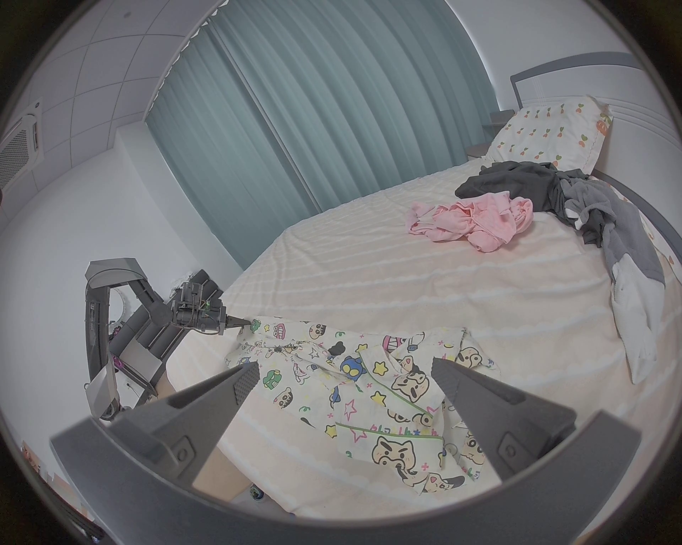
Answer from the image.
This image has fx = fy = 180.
- pixel (x=434, y=257) camera range (m): 0.421
- farthest of pixel (x=263, y=360) and pixel (x=487, y=271): pixel (x=263, y=360)
- which farther pixel (x=345, y=397) vs pixel (x=442, y=370): pixel (x=345, y=397)
- greater camera distance (pixel (x=486, y=180), pixel (x=272, y=234)): pixel (x=272, y=234)
- line length pixel (x=434, y=257) to pixel (x=263, y=360) (m): 0.481
